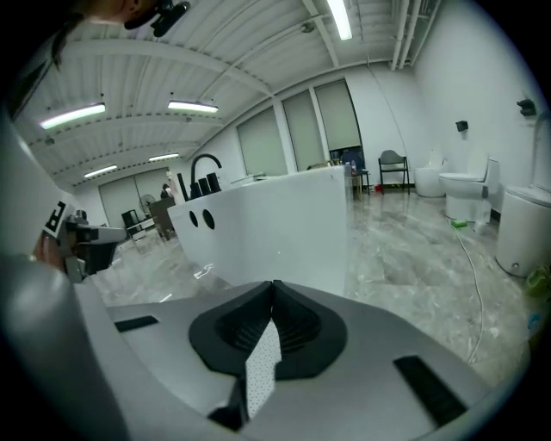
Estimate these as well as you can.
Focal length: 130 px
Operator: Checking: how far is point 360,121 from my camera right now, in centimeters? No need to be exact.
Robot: About 206 centimeters
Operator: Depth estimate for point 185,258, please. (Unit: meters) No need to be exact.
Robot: About 1.26 meters
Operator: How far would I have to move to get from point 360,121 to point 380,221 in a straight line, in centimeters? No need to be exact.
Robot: About 239 centimeters
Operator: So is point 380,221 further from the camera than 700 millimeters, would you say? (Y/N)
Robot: Y
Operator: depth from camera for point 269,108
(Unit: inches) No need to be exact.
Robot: About 119 inches
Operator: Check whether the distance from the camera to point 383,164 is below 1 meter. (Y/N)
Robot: N
